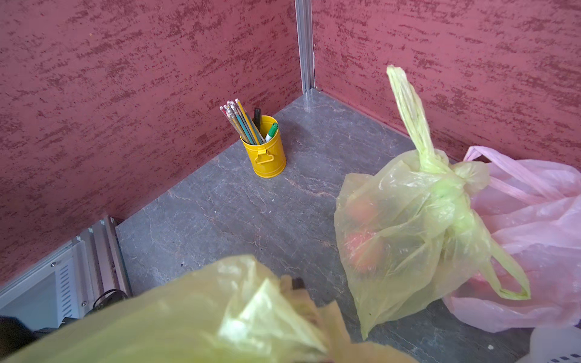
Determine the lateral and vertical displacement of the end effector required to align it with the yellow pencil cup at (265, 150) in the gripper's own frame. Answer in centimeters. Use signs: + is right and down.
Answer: (-5.1, 6.2)
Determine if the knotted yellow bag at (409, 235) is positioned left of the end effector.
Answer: No.
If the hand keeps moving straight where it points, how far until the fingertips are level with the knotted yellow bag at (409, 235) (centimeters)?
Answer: 14.3
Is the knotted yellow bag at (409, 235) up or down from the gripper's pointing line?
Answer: down
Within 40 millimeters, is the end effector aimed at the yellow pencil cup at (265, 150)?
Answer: No.
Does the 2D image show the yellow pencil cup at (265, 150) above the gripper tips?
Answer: Yes.
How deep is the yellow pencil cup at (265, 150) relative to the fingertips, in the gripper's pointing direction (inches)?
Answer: 14.3
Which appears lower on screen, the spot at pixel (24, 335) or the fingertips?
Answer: The spot at pixel (24, 335).
